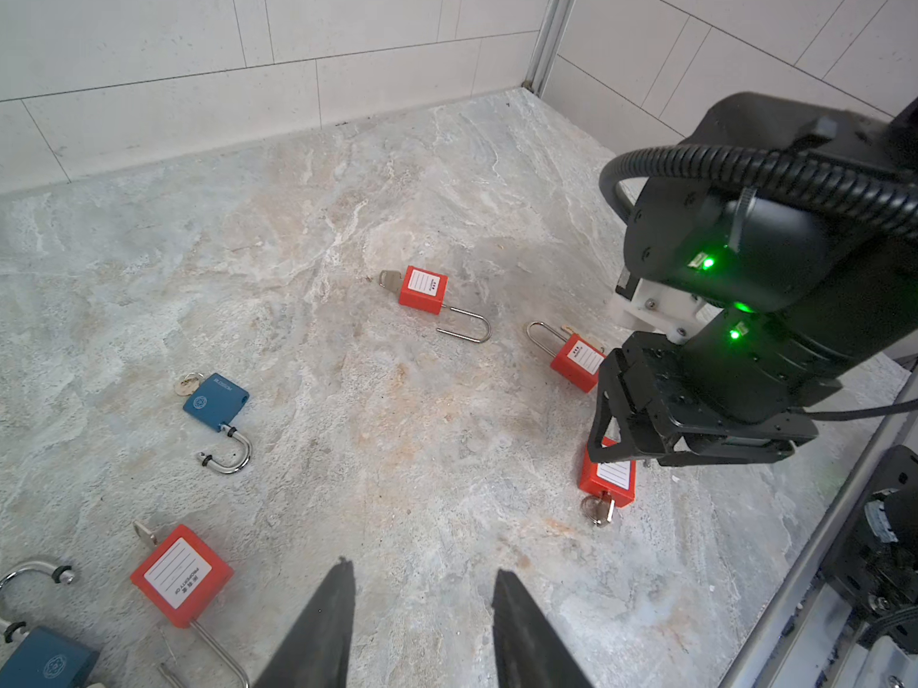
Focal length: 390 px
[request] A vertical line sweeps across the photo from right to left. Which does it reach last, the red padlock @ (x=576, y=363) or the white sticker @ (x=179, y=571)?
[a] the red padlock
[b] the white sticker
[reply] b
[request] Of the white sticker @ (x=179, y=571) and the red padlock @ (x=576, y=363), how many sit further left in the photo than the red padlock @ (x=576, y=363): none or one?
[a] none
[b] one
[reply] b
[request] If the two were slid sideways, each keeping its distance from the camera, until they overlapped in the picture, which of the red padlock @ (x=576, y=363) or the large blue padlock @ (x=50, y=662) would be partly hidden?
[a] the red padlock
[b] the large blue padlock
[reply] a
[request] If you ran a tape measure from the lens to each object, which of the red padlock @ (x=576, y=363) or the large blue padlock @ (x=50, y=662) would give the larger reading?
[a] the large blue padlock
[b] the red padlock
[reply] b
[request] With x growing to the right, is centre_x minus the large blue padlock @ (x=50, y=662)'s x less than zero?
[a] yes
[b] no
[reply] b
